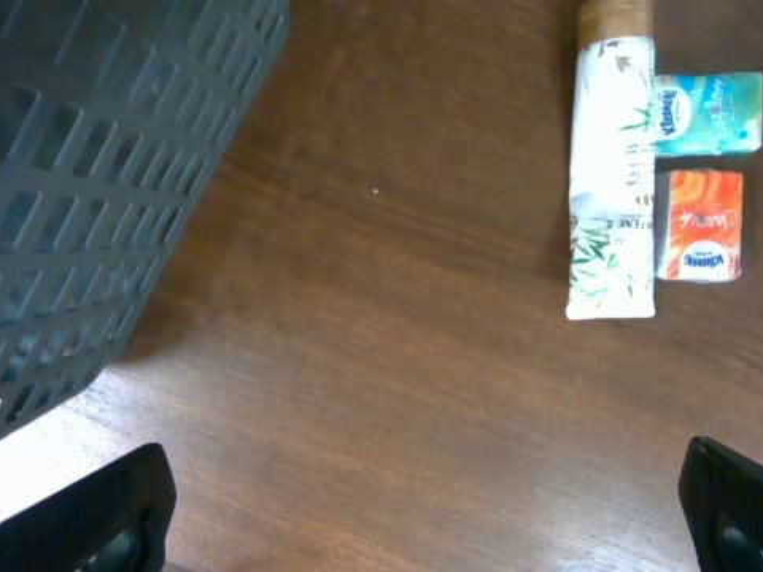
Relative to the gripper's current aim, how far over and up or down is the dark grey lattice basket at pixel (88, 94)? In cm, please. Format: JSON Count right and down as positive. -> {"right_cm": -13.3, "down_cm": -5.2}
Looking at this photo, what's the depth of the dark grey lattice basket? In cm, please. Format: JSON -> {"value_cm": 19.9}
